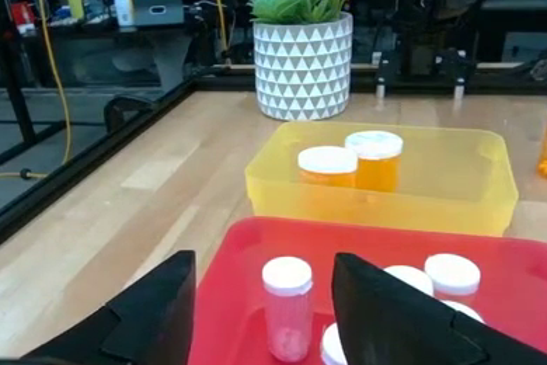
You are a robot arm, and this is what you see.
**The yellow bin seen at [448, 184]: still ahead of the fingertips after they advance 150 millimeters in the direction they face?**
Yes

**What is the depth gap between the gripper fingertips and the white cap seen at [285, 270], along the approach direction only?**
122 millimeters

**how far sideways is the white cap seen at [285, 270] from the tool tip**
Right 22 millimeters

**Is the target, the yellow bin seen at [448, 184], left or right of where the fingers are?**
Right

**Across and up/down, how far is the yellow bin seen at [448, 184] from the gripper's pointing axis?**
Right 185 millimeters; down 70 millimeters

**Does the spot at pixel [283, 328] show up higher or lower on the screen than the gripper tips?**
Lower

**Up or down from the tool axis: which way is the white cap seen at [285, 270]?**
Down

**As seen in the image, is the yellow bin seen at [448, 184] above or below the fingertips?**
Above

